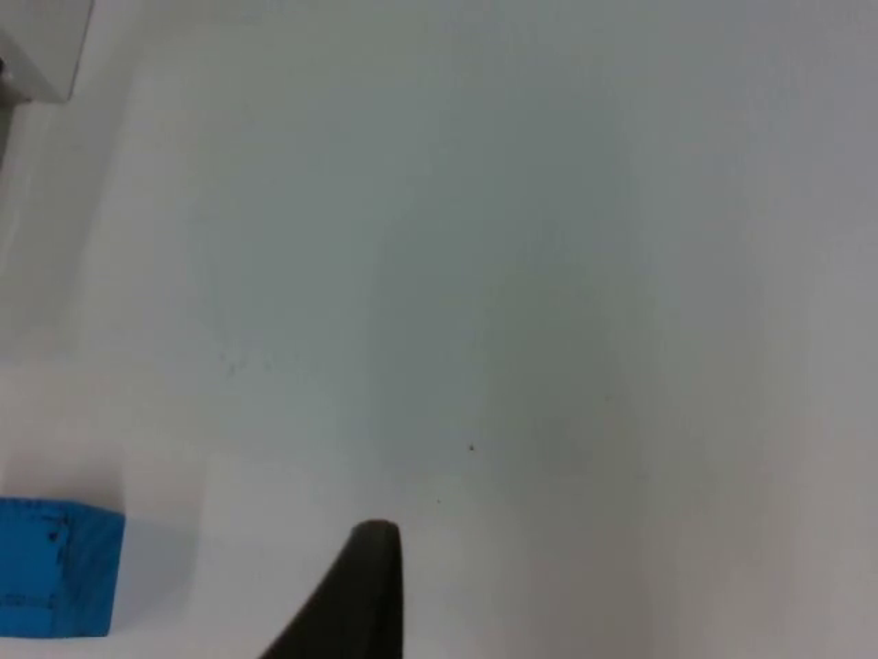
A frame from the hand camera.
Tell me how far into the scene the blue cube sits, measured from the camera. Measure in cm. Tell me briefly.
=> 30.7 centimeters from the camera.
